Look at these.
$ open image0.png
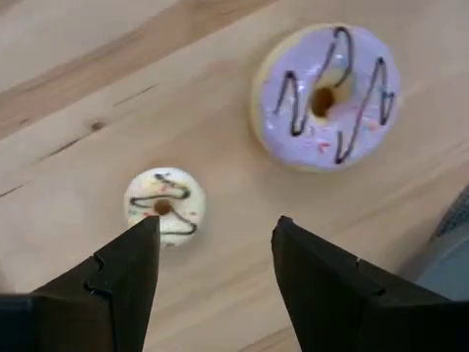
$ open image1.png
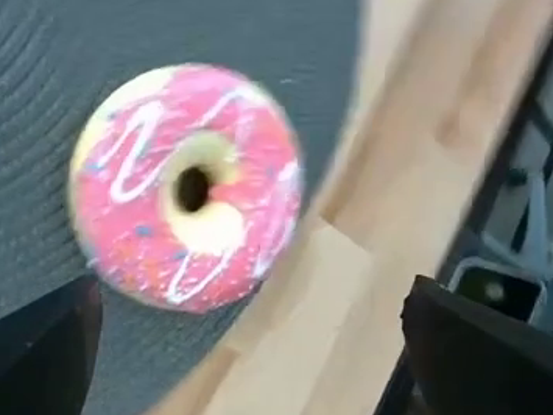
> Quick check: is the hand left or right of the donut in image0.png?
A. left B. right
A
